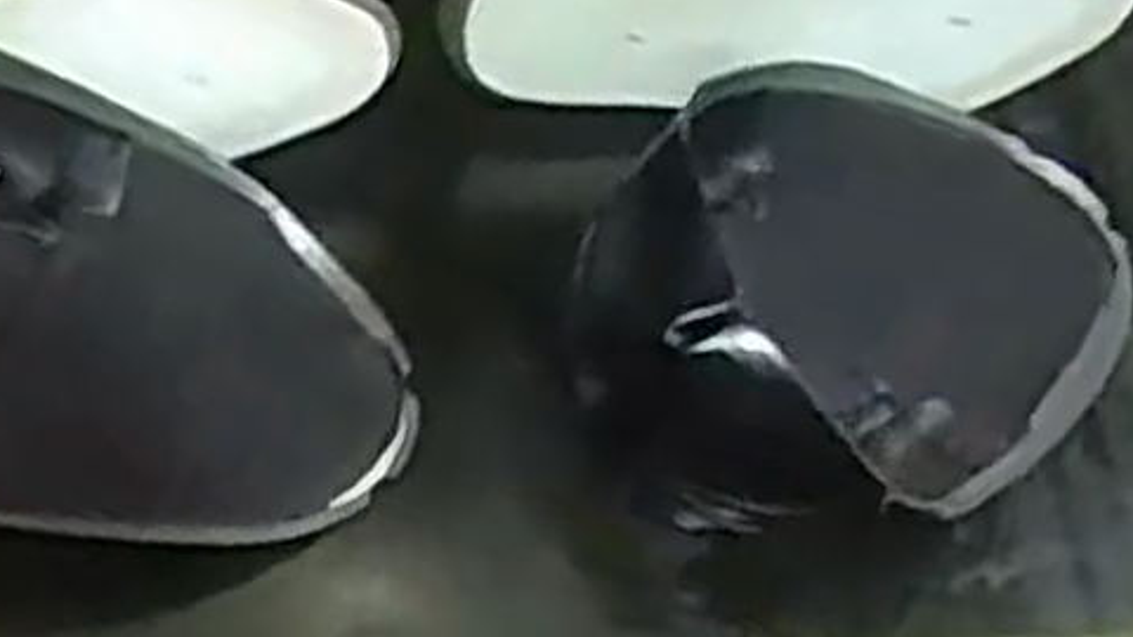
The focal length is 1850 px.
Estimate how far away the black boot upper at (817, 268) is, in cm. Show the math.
Edges: (570, 296), (1132, 296)
Physical size ≈ 21.8 cm
Size in the image = 1132 - 570 = 562 px
Depth = focal length × physical size / size in the image = 1850 × 21.8 / 562 = 71.8 cm
